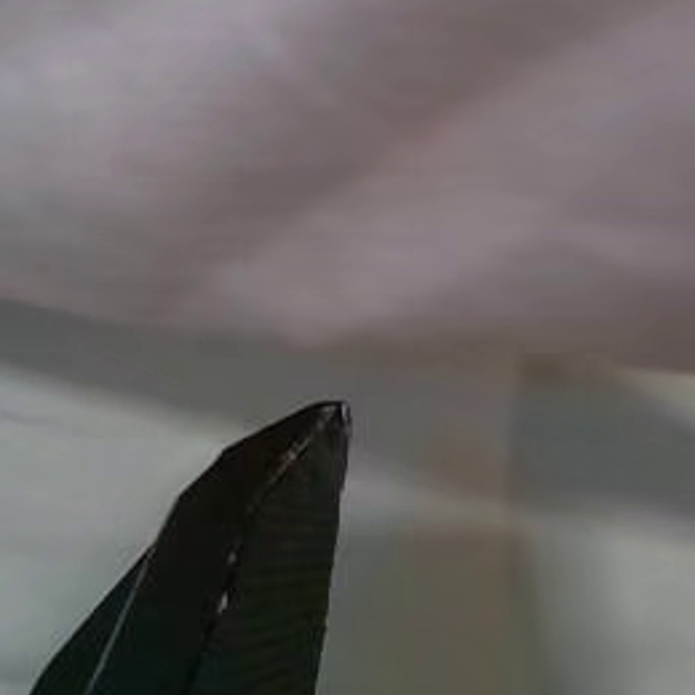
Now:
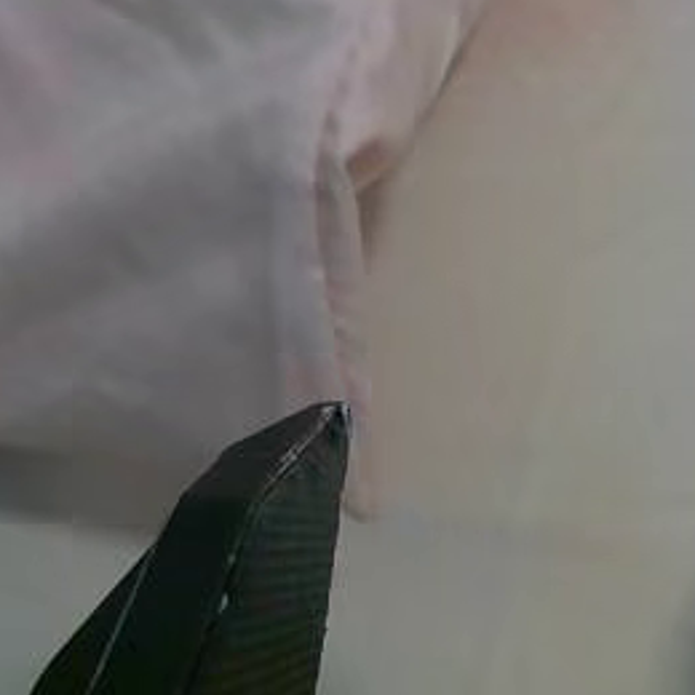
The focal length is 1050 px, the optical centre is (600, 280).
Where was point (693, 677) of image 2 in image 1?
out of view
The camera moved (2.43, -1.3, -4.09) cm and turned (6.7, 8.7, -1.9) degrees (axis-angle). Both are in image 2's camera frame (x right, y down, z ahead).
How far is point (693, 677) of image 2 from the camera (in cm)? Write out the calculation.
Same point in image 1: out of view, so can't triangulate
Estimated depth ≈ 15.1 cm
